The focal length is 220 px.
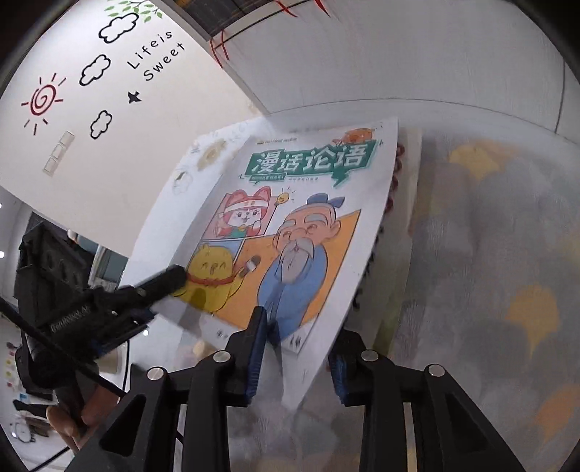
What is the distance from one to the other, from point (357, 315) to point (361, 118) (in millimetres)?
233

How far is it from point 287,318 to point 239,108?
1.62 metres

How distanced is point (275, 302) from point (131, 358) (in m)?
0.34

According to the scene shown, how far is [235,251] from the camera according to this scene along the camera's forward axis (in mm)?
165

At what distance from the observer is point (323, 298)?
0.11 metres

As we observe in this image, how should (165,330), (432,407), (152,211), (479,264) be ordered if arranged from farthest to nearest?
(152,211) > (165,330) > (479,264) > (432,407)

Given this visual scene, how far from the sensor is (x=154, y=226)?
399 mm

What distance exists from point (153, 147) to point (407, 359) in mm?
1400

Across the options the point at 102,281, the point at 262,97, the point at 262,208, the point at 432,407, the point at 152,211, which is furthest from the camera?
the point at 102,281

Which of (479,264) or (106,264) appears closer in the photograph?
(479,264)

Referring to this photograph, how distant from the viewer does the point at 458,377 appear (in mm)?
94

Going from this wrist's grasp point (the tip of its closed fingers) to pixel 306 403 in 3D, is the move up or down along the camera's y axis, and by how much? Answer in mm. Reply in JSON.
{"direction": "down", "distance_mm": 69}

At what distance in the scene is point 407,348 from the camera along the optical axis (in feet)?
0.39

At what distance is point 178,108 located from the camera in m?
1.00

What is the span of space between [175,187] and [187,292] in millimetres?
353

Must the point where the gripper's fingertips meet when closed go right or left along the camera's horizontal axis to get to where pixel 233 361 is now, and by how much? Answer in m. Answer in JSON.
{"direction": "left", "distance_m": 0.023}

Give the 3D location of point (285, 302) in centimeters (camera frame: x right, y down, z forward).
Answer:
(-0.4, 2.6, 12.3)

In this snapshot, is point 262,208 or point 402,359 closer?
point 402,359

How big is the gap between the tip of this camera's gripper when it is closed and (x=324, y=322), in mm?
28

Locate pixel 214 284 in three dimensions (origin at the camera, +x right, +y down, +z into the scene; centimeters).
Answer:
(-5.8, 2.2, 15.9)

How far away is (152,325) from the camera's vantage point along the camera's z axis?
0.888ft

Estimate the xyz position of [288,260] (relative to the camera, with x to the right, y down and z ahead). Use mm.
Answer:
(-2, 3, 136)

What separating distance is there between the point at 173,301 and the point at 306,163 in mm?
161

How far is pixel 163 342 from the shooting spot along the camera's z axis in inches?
9.50

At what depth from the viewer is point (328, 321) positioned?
105mm

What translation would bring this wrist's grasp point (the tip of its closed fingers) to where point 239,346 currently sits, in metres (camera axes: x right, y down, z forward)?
(-0.023, 0.001, -0.043)

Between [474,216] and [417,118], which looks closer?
[474,216]
